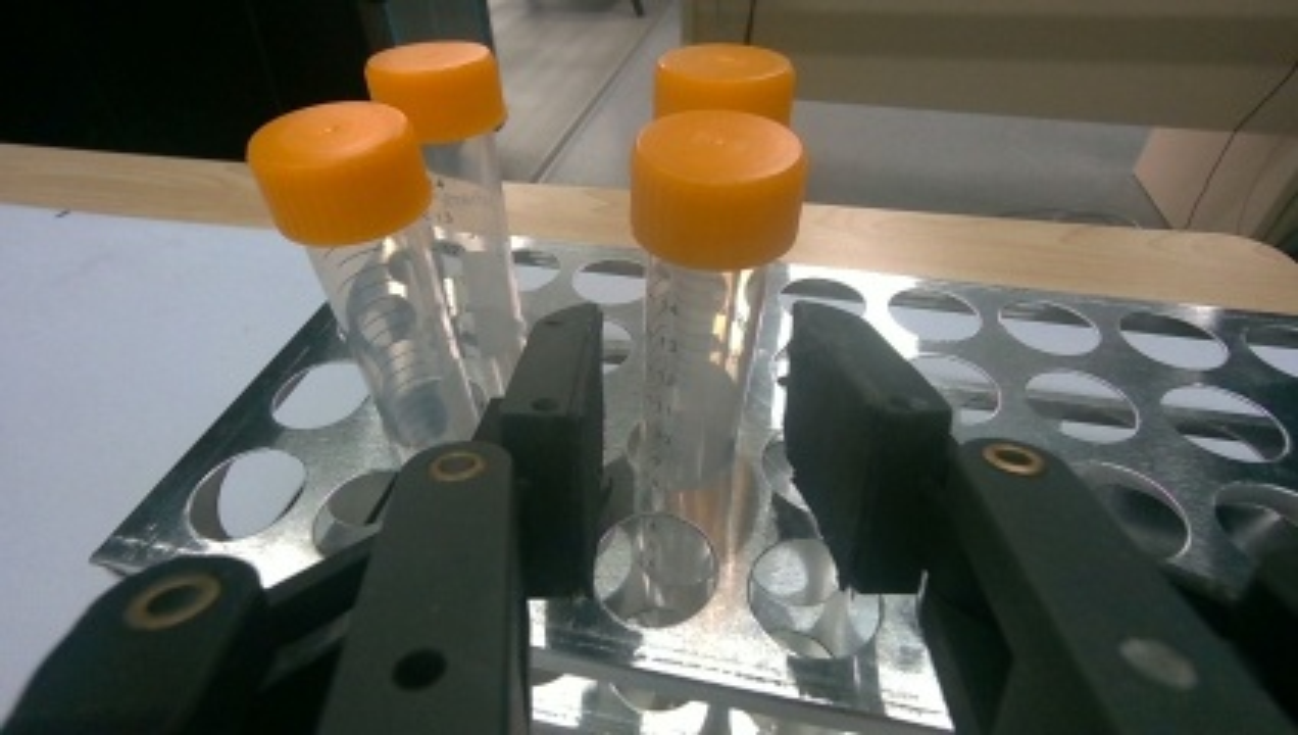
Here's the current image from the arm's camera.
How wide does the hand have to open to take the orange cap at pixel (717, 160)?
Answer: 1.8 centimetres wide.
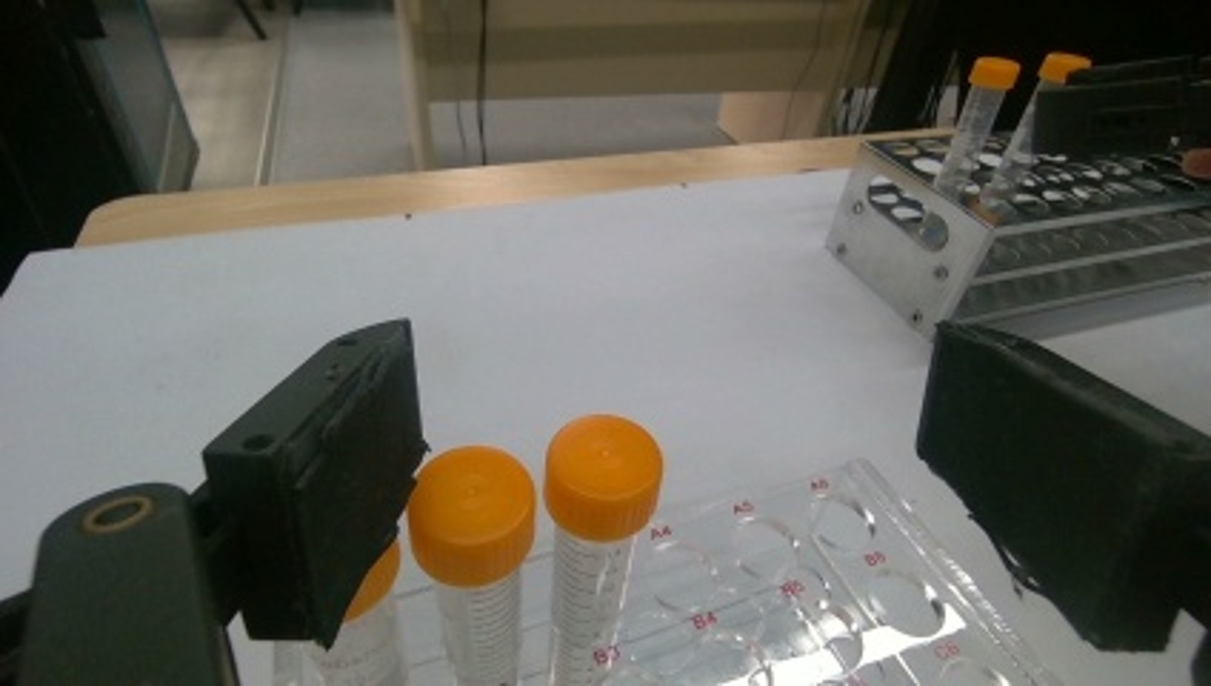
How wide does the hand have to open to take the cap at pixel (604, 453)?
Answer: 2.0 centimetres wide.
